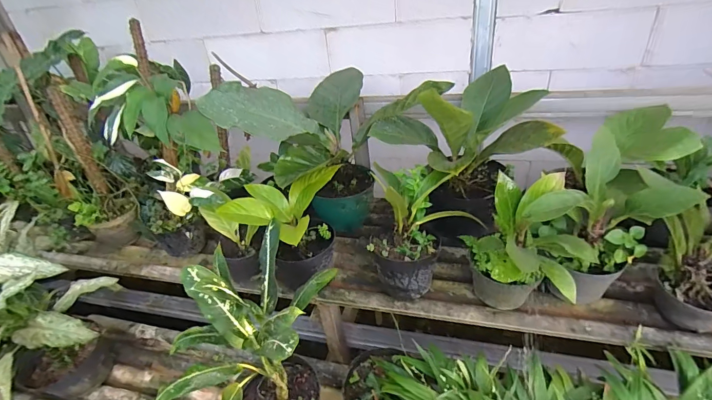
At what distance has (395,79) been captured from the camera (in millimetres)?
1595

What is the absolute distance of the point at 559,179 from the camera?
0.771 meters

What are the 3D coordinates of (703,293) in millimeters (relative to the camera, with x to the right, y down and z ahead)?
(751, 203, 787)

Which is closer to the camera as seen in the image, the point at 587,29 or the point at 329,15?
the point at 587,29

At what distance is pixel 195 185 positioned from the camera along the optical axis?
1.122 meters

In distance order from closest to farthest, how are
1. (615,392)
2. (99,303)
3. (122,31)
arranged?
(615,392) → (99,303) → (122,31)

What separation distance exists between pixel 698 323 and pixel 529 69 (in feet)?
3.413

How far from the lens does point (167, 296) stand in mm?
1559

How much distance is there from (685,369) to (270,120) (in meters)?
1.120

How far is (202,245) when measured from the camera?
4.056 feet

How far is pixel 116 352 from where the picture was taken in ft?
4.360

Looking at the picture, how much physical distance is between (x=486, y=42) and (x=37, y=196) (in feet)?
5.700

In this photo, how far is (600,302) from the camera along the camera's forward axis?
902mm

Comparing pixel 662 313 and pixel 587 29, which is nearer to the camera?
pixel 662 313

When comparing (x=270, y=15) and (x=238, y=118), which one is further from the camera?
(x=270, y=15)

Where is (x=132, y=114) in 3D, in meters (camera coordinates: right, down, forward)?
(-0.640, -0.246, 1.049)

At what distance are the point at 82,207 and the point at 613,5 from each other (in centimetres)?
200.1

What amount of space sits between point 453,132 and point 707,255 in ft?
1.978

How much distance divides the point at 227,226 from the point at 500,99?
927 millimetres

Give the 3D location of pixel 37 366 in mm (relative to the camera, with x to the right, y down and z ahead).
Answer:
(-985, 516, 1128)

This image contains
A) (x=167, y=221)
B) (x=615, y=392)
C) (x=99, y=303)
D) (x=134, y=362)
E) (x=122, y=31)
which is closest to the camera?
(x=615, y=392)

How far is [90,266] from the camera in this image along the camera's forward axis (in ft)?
3.997

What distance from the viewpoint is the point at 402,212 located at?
88.7cm
